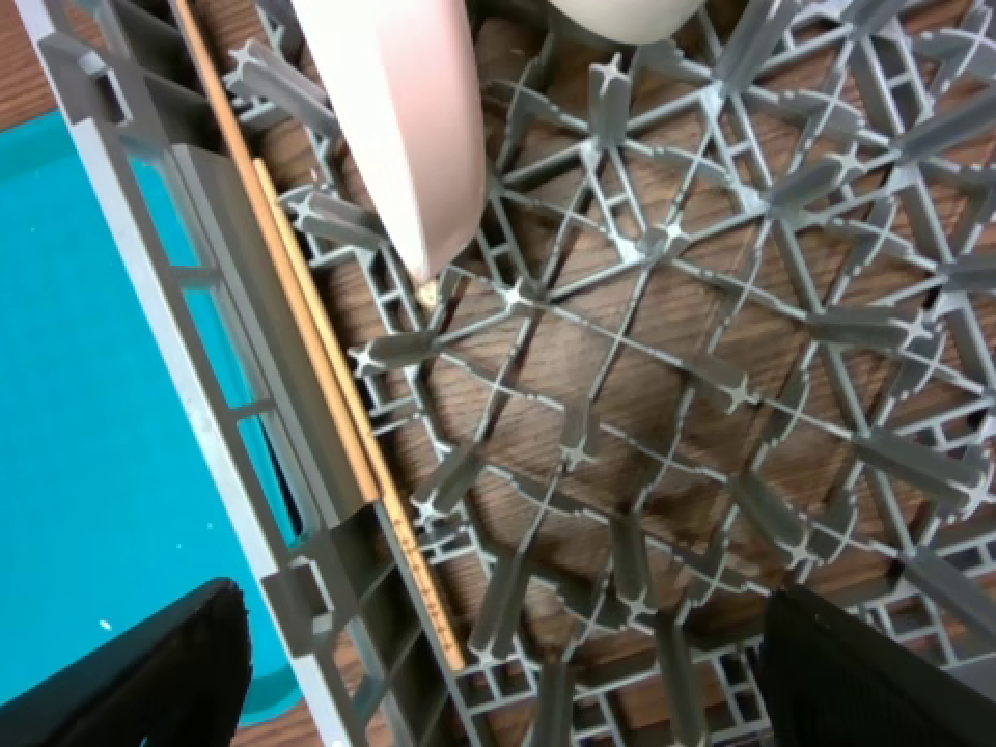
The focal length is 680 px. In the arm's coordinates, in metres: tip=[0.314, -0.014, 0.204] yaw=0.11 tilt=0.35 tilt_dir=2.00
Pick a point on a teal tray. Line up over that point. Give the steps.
Teal tray: pixel (36, 519)
Where the gripper would land: (557, 404)
Offset right in the picture ≈ -0.269 m
Offset up in the picture ≈ -0.068 m
Picture right, in the arm's axes = (cos(yaw), sin(yaw)) = (cos(0.11), sin(0.11)) = (0.994, 0.110)
Picture up, in the arm's axes = (-sin(yaw), cos(yaw)) = (-0.110, 0.994)
Move = offset right · picture right + offset up · picture up = -0.269 · (0.994, 0.110) + (-0.068) · (-0.110, 0.994) = (-0.260, -0.097) m
Target = tip + move = (0.314, -0.014) + (-0.260, -0.097) = (0.054, -0.111) m
Distance to move = √((-0.260)² + (-0.097)²) = 0.278 m
Lined up before the move (within 0.02 m)? 0.278 ≥ 0.02, so no
